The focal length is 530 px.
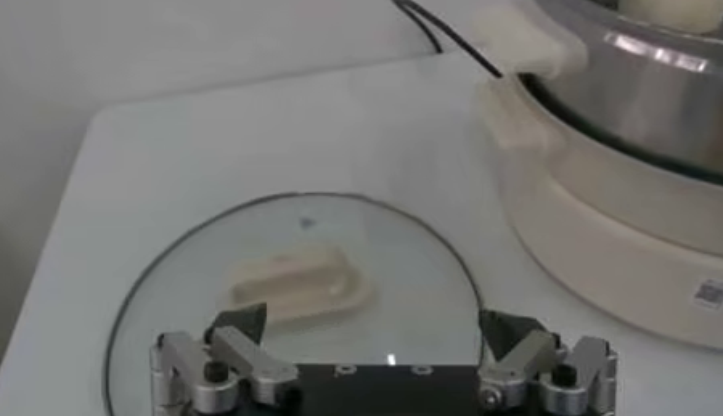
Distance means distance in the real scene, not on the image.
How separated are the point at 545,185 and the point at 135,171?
0.397 metres

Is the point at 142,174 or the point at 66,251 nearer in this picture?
the point at 66,251

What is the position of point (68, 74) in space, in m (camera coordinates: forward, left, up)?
(0.600, 0.344, 0.156)

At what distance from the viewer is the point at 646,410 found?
33.7 cm

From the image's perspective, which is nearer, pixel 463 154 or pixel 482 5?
pixel 463 154

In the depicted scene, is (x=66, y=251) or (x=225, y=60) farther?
(x=225, y=60)

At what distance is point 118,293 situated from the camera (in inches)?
16.64

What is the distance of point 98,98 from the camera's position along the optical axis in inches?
24.63

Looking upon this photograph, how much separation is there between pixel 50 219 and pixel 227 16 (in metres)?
0.380

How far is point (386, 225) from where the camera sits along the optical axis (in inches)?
18.11

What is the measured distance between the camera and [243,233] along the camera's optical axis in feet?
1.497

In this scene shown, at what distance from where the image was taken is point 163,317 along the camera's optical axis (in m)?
0.400

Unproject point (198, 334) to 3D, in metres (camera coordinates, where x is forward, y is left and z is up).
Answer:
(0.386, 0.120, -0.092)

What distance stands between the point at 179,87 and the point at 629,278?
52.9 cm

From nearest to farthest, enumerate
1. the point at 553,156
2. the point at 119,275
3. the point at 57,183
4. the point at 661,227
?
the point at 661,227, the point at 553,156, the point at 119,275, the point at 57,183

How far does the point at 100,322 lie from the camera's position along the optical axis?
0.403m

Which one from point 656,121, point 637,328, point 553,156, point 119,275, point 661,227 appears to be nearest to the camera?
point 656,121

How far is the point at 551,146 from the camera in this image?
0.341m

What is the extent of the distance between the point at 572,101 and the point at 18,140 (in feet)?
2.094

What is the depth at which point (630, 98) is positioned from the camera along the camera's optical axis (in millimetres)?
285

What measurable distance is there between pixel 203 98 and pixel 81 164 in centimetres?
15.9

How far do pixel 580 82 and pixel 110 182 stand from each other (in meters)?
0.443

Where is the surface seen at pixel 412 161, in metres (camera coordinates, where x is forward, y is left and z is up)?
(0.526, -0.050, 0.046)
